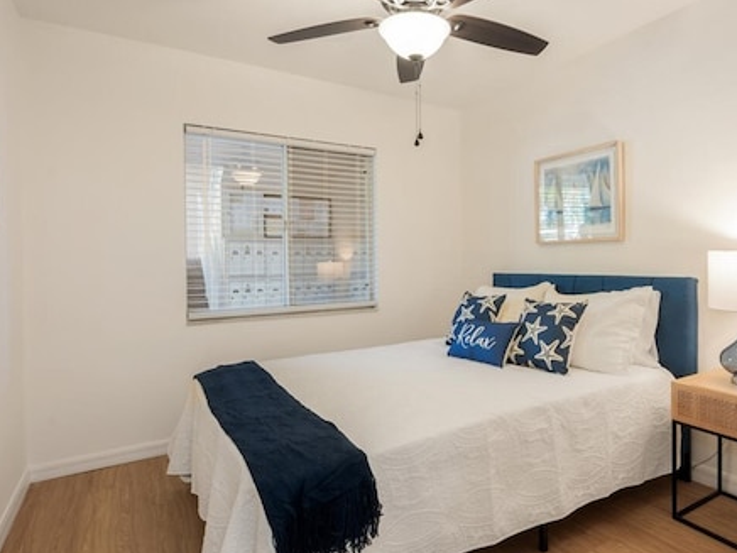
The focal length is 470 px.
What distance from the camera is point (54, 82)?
2926 millimetres

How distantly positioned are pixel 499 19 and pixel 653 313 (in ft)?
6.13

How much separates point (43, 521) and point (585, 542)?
8.38ft

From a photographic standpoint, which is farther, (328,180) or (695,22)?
(328,180)

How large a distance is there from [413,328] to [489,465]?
2.33 metres

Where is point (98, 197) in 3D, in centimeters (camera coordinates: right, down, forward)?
(-162, -49, 305)

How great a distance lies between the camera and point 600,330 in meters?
2.44

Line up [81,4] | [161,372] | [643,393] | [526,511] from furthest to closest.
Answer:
[161,372] > [81,4] > [643,393] > [526,511]

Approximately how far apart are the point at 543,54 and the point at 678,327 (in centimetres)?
196

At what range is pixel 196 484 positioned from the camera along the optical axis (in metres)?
2.24

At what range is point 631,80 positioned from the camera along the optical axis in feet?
8.96

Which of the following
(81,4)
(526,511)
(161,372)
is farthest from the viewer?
(161,372)

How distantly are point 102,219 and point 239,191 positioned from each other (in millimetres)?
850

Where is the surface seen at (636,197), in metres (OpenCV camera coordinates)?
(1.65, -0.49, 2.75)

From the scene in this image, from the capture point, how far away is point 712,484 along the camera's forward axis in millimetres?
2401

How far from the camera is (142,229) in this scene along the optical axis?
316 centimetres

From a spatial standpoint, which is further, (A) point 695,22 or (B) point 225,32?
(B) point 225,32

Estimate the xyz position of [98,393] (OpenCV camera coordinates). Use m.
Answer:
(-1.62, 0.71, 3.06)

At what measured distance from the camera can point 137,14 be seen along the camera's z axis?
2.74 meters

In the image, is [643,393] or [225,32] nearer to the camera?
[643,393]

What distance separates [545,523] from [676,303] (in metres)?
1.42

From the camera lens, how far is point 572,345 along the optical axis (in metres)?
2.38

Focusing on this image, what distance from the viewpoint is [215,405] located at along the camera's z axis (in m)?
2.11
